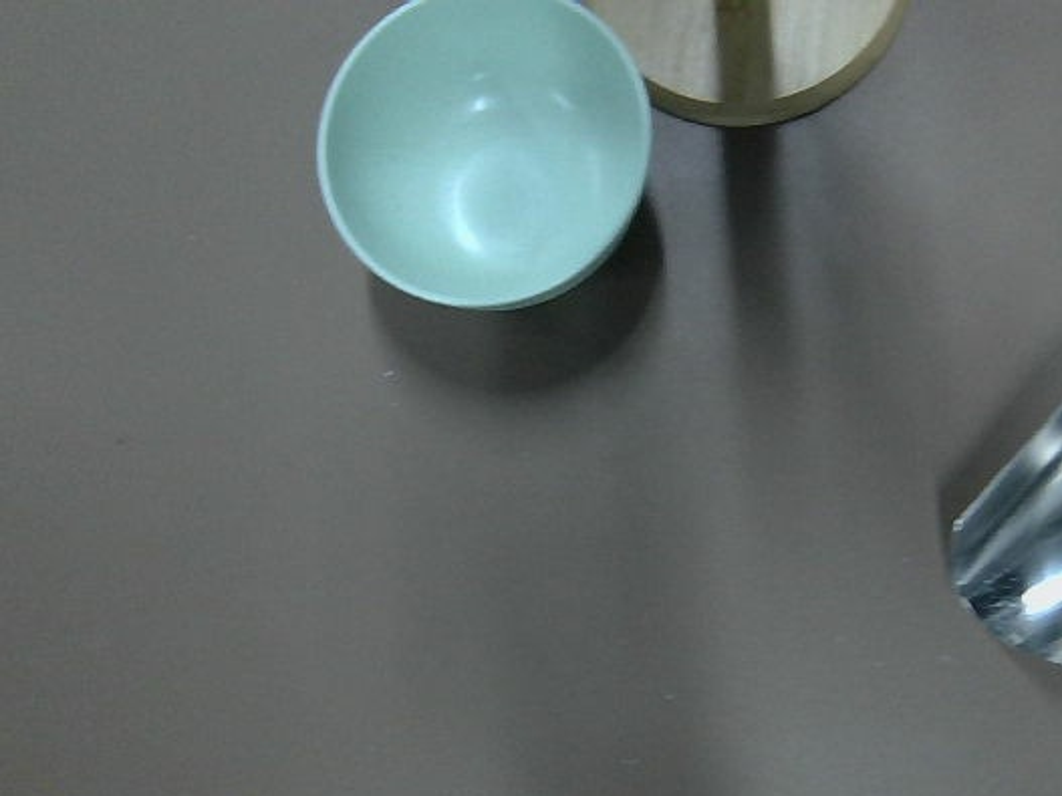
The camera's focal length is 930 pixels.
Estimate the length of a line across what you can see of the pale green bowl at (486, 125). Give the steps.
Actual span ≈ 13.2 cm
Opposite edges: (317, 154), (647, 154)
Span in the image = 647 − 317 = 330 px
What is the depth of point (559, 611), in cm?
40.1
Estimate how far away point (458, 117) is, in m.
0.415
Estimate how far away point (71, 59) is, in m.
0.454
